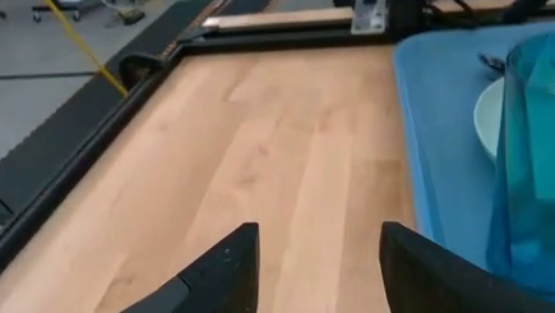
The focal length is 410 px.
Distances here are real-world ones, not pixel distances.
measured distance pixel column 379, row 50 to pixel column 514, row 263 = 0.42 meters.
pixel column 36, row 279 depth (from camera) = 0.36 meters.
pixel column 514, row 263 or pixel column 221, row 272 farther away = Pixel column 514, row 263.
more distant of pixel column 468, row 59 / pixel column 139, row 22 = Pixel column 139, row 22.
